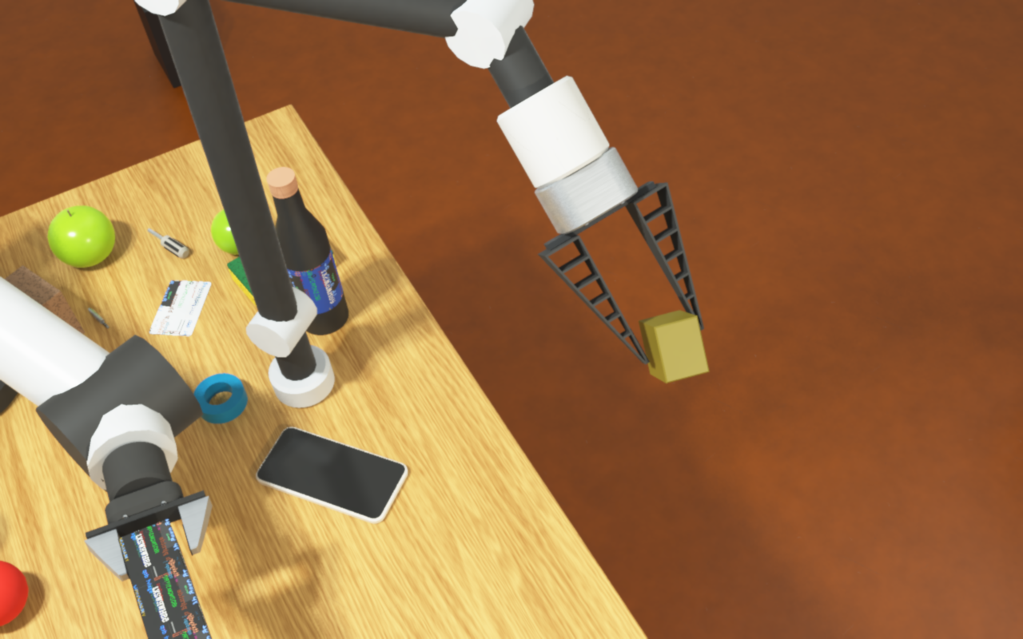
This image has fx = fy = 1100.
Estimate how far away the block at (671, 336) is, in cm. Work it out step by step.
Physical span ≈ 5.6 cm
Opposite edges: (666, 313), (681, 379)
Span in the image = √((681 - 666)² + (379 - 313)²) = 68 px
Depth = focal length · physical span / span in the image = 1100 · 5.6 / 68 = 90.6 cm
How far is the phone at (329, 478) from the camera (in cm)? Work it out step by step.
Physical span ≈ 7.4 cm
Opposite edges: (320, 505), (342, 443)
Span in the image = √((342 - 320)² + (505 - 443)²) = 66 px
Depth = focal length · physical span / span in the image = 1100 · 7.4 / 66 = 123.3 cm
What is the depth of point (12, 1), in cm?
317.8
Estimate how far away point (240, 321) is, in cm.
134.2
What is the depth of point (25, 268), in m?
1.312
